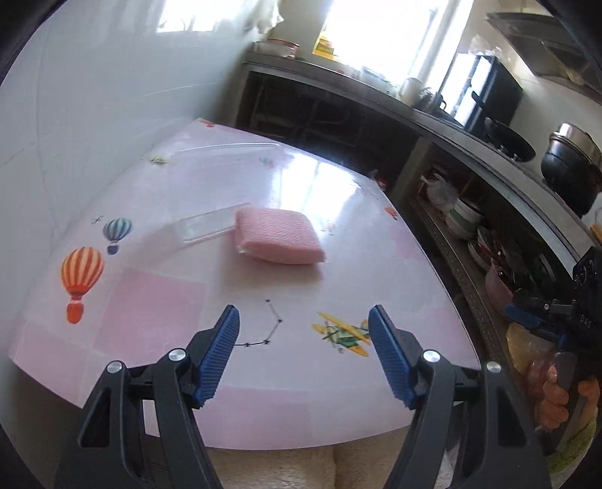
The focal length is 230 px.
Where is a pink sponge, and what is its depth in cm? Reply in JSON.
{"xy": [272, 235], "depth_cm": 25.3}
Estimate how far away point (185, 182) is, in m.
0.330
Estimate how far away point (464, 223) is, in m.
0.779
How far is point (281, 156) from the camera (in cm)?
52.8
